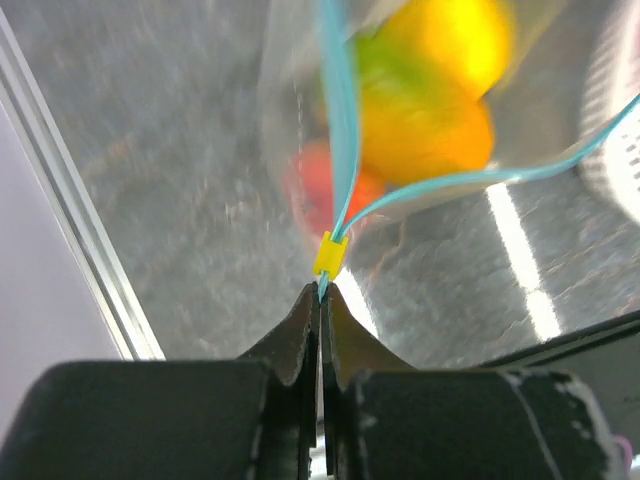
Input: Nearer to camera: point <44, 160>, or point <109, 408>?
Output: point <109, 408>
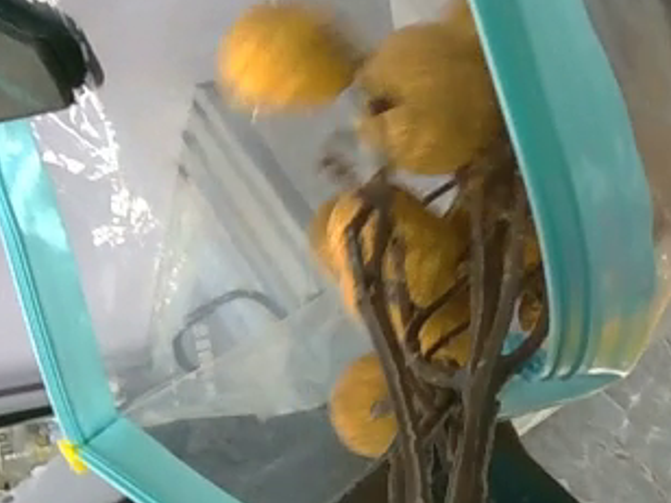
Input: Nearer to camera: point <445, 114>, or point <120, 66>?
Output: point <445, 114>
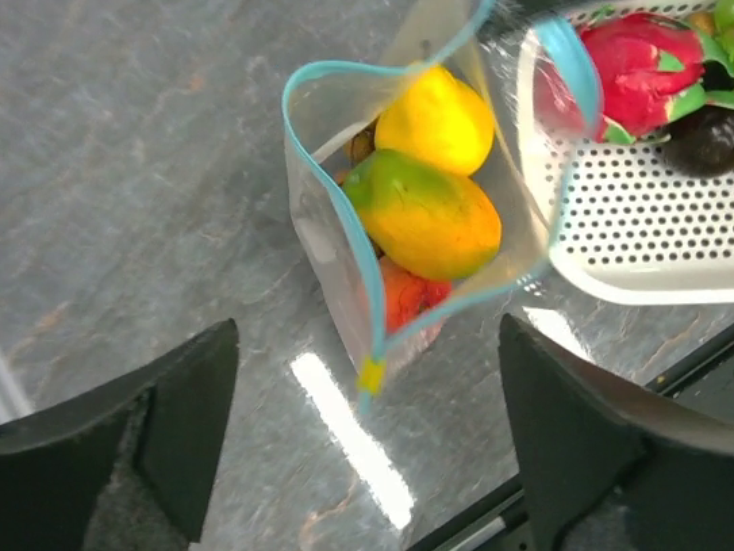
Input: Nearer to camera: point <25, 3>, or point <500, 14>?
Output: point <500, 14>
